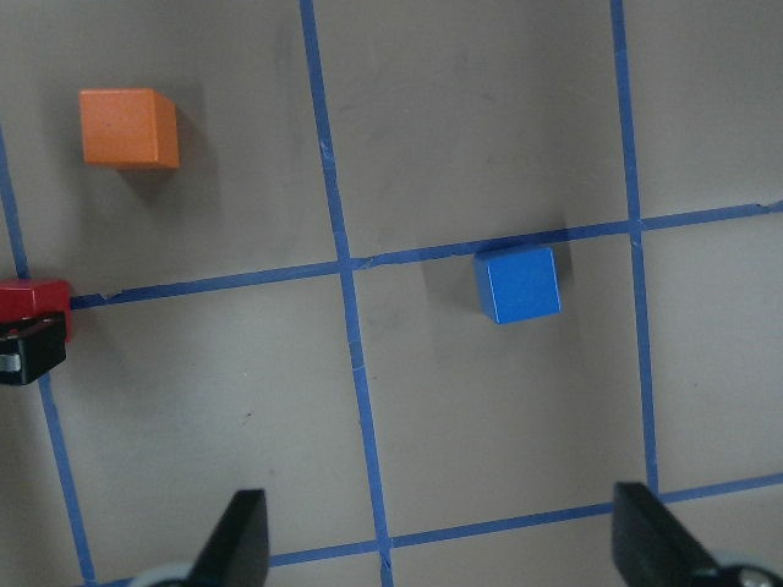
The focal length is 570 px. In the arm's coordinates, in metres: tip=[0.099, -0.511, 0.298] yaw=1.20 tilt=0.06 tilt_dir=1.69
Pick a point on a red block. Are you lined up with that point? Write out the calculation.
Red block: at (26, 299)
Spot straight below the gripper: (391, 342)
Error right in the image ≈ -0.253 m
Error up in the image ≈ 0.044 m
Image right, in the arm's axes = (cos(yaw), sin(yaw)) = (cos(1.20), sin(1.20)) = (0.362, 0.932)
Image up, in the arm's axes = (-sin(yaw), cos(yaw)) = (-0.932, 0.362)
Move = error right × image right + error up × image up = -0.253 × (0.362, 0.932) + 0.044 × (-0.932, 0.362) = (-0.133, -0.220) m
New position = tip + move = (0.099, -0.511) + (-0.133, -0.220) = (-0.034, -0.731) m
Length of the move = √((-0.133)² + (-0.220)²) = 0.257 m
Lined up (within 0.02 m)? 0.257 ≥ 0.02, so no
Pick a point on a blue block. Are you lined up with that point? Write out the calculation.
Blue block: at (515, 278)
Spot straight below the gripper: (391, 342)
Error right in the image ≈ 0.088 m
Error up in the image ≈ 0.052 m
Image right, in the arm's axes = (cos(yaw), sin(yaw)) = (cos(1.20), sin(1.20)) = (0.362, 0.932)
Image up, in the arm's axes = (-sin(yaw), cos(yaw)) = (-0.932, 0.362)
Move = error right × image right + error up × image up = 0.088 × (0.362, 0.932) + 0.052 × (-0.932, 0.362) = (-0.017, 0.101) m
New position = tip + move = (0.099, -0.511) + (-0.017, 0.101) = (0.082, -0.410) m
Length of the move = √((-0.017)² + 0.101²) = 0.102 m
Lined up (within 0.02 m)? 0.102 ≥ 0.02, so no
